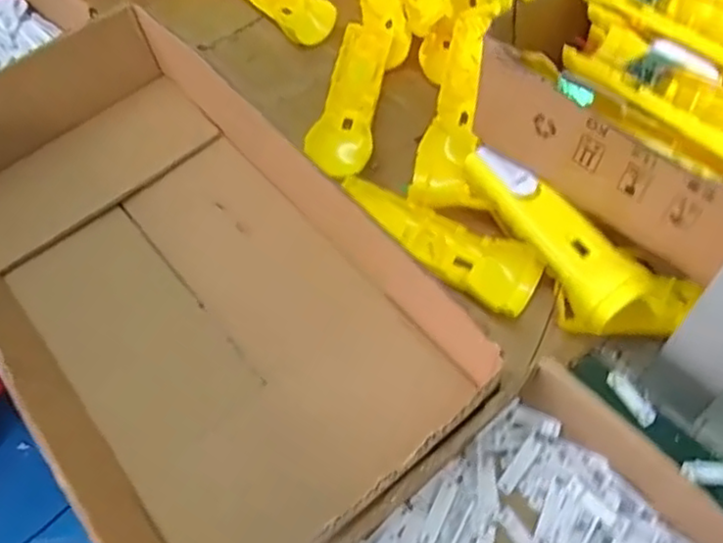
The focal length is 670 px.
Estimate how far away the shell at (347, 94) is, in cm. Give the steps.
Edge pixels: (385, 31), (329, 176)
Actual size ≈ 13.0 cm
Size in the image = √((385 - 329)² + (176 - 31)²) = 155 px
Depth = focal length × actual size / size in the image = 670 × 13.0 / 155 = 56.2 cm
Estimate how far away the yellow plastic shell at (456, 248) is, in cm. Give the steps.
Edge pixels: (343, 180), (533, 294)
Actual size ≈ 15.9 cm
Size in the image = √((533 - 343)² + (294 - 180)²) = 222 px
Depth = focal length × actual size / size in the image = 670 × 15.9 / 222 = 48.0 cm
